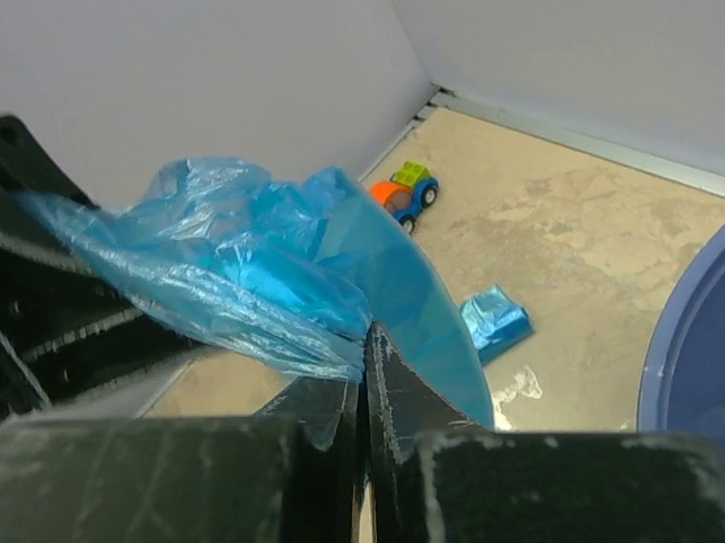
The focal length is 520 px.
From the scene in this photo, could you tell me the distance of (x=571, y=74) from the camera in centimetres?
54.3

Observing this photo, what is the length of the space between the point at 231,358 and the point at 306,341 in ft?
1.861

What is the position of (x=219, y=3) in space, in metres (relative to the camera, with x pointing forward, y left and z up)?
(0.563, 0.156, 0.294)

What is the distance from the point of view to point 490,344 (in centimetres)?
47.5

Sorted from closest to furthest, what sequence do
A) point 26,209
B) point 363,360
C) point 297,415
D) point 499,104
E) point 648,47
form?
point 297,415, point 363,360, point 26,209, point 648,47, point 499,104

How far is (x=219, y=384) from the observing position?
25.10 inches

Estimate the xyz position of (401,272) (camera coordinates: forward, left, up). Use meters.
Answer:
(0.144, -0.011, 0.000)

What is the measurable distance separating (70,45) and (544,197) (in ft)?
1.662

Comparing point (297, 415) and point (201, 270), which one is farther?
point (201, 270)

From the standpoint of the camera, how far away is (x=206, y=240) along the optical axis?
0.130 m

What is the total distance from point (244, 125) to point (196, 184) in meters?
0.532

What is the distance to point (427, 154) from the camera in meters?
0.685

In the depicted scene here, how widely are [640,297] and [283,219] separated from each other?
0.418m

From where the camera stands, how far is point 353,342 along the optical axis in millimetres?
121

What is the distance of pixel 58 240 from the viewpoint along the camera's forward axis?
0.169 m

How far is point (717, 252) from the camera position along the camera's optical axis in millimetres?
172

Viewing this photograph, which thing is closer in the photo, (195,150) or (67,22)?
(67,22)

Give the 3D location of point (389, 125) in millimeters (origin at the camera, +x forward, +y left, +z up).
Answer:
(773, -40, 219)

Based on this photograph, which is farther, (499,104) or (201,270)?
(499,104)

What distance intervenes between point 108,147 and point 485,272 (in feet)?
1.408

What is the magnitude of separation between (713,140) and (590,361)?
239mm

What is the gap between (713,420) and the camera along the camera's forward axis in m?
0.190

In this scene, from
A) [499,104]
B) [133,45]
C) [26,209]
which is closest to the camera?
[26,209]
